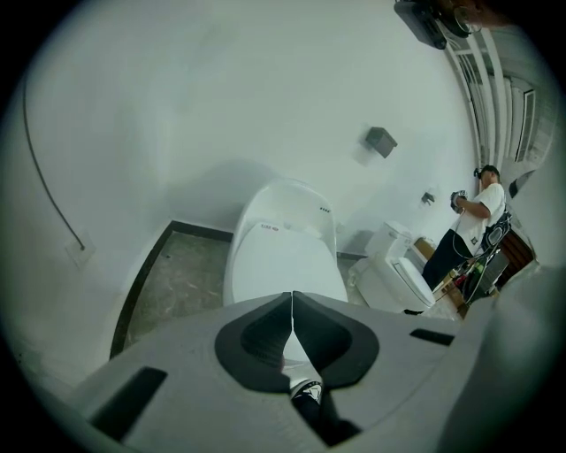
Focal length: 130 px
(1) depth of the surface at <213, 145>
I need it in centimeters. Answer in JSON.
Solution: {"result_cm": 55.4}
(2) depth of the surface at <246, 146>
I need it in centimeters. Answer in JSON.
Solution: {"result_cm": 59.7}
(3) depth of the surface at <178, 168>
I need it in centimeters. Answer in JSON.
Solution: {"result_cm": 56.6}
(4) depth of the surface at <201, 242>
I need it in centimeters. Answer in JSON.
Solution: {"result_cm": 81.8}
